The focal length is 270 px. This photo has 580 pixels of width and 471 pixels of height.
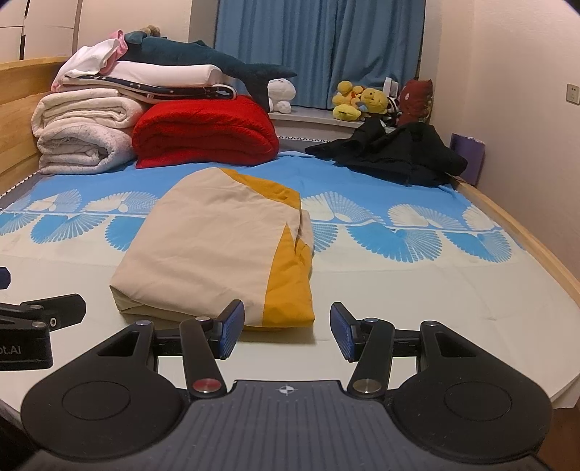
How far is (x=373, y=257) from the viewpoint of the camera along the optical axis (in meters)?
0.569

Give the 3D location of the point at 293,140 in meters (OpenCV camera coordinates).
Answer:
(0.026, -0.568, 1.440)

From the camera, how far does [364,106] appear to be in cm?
147.7

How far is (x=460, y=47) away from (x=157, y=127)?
1793 millimetres

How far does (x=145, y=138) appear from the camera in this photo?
0.894m

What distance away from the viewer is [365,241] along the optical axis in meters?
0.621

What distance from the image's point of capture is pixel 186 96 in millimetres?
934

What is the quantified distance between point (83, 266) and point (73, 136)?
78.6 cm

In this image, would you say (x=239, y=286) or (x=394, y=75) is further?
(x=394, y=75)

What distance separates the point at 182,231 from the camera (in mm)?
417

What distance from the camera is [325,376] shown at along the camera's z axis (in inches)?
12.69

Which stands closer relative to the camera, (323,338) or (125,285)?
(125,285)

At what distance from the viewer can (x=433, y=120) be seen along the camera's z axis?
4.649ft

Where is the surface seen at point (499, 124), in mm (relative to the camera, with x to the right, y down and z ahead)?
(1173, -659, 1067)

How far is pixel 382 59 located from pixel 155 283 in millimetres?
2390

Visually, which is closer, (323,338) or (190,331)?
(190,331)

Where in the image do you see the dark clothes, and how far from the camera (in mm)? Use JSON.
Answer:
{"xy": [395, 156], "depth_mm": 1045}

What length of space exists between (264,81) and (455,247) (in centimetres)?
98.3
